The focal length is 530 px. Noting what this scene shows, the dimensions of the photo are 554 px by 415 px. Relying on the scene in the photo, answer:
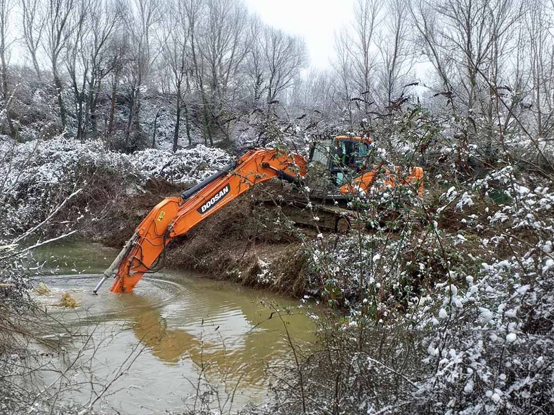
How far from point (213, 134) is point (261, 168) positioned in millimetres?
21297

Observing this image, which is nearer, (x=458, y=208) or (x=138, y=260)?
(x=458, y=208)

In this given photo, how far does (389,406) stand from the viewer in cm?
286

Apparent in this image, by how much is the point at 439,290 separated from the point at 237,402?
2.07 meters

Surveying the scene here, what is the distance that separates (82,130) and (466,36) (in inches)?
695

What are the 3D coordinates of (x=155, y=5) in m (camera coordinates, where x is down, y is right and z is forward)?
(-11.02, -6.62, 28.62)

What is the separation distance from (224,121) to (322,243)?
165 cm

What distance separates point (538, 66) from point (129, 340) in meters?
12.5

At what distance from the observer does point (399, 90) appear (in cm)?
2583

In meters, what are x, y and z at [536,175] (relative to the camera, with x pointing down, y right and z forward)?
(-0.45, 3.64, 7.61)

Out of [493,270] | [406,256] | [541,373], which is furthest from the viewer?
[406,256]

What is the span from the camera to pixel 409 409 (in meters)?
3.08

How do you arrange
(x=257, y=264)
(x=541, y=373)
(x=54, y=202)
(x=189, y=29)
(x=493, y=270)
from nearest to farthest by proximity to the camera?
(x=541, y=373) → (x=493, y=270) → (x=257, y=264) → (x=54, y=202) → (x=189, y=29)

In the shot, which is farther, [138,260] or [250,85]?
[250,85]

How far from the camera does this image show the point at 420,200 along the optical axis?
12.5ft

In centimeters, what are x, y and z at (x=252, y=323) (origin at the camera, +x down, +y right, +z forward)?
(160, -34, 736)

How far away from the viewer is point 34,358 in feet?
16.5

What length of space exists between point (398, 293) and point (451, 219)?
2.60 m

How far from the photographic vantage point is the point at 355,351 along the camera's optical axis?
3.50 m

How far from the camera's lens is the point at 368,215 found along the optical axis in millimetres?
4074

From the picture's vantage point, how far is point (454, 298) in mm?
3050

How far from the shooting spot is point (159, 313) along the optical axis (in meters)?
7.75

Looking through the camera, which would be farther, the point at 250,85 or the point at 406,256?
the point at 250,85
